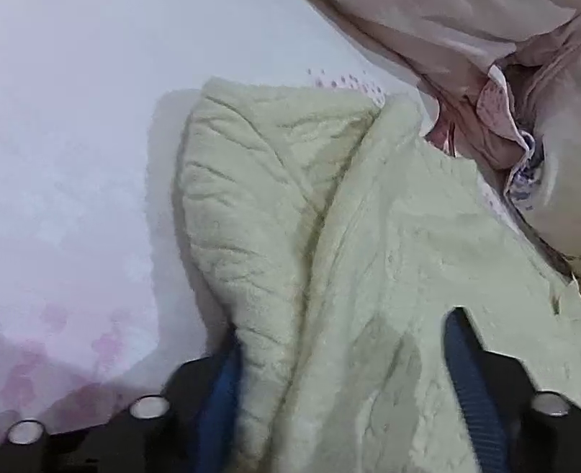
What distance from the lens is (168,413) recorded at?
0.263ft

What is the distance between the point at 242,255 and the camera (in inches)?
4.62

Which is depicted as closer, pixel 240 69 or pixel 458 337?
pixel 458 337

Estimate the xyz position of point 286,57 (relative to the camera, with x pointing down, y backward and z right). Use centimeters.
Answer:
(-7.5, -17.8, -0.3)

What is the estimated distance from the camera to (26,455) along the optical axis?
0.215 ft

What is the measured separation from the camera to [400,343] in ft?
0.487

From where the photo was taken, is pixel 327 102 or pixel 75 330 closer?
pixel 75 330

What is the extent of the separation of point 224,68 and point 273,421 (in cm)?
11.9

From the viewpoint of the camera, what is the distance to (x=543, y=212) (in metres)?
0.271

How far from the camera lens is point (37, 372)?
8.9 cm

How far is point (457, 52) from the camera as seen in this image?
0.732ft

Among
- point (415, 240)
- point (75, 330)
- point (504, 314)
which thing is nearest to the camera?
point (75, 330)

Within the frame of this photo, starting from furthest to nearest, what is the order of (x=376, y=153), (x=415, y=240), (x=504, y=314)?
(x=504, y=314) → (x=415, y=240) → (x=376, y=153)

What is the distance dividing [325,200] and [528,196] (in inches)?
7.70

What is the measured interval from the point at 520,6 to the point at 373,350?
0.631 ft

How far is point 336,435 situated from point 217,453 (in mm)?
41

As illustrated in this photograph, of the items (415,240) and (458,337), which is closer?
(458,337)

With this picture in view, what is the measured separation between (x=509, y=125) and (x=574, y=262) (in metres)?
0.139

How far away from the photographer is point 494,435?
0.249 ft

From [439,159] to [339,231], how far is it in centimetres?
11.7

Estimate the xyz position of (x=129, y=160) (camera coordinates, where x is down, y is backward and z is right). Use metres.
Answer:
(-0.021, -0.121, -0.047)

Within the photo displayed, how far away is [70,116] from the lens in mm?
112

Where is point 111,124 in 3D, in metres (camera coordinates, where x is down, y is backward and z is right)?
(-0.032, -0.120, -0.053)
